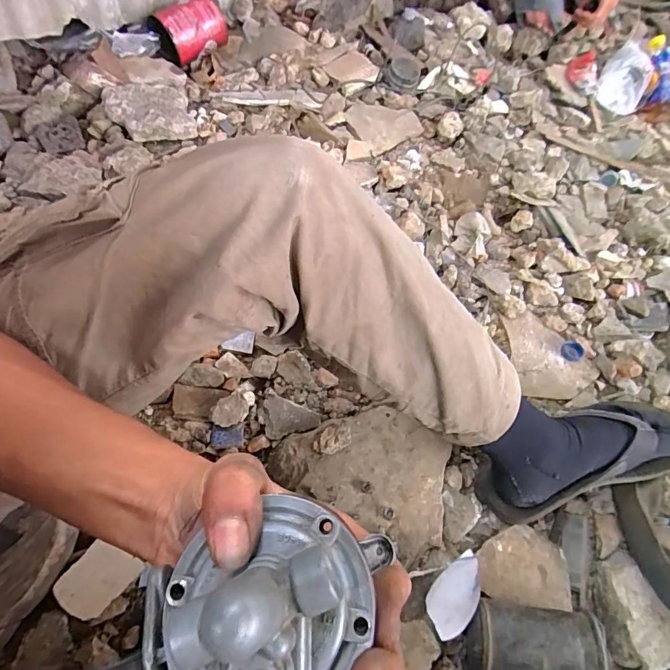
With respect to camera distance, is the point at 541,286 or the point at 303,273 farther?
the point at 541,286

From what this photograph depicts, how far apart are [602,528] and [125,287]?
574 millimetres

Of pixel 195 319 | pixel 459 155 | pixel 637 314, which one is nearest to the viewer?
pixel 195 319

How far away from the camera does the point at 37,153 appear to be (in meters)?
0.694

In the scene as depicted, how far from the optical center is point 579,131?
848 millimetres

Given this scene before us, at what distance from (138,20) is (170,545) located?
95.9cm

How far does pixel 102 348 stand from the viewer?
0.962ft

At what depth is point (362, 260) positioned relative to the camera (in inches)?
11.88

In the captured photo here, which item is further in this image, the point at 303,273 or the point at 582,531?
the point at 582,531

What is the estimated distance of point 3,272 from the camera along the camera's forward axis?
0.294 meters

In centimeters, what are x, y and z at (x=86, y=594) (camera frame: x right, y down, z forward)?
(-25.6, 26.8, 43.5)

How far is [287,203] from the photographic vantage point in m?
0.262

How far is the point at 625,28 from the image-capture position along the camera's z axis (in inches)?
39.66

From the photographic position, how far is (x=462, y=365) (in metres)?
0.380

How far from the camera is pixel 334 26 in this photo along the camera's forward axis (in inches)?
35.29

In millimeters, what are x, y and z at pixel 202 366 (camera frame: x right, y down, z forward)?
(-177, 41, 562)

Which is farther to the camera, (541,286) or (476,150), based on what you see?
(476,150)

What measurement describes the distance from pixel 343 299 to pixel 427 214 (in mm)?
478

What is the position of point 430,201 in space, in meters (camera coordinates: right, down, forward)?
(0.168, -0.234, 0.740)

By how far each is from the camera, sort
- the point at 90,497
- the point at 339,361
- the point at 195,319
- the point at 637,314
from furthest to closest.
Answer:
the point at 637,314, the point at 339,361, the point at 195,319, the point at 90,497

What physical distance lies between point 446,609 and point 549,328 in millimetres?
421

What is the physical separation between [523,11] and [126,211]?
1.050 metres

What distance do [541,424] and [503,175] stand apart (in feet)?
1.698
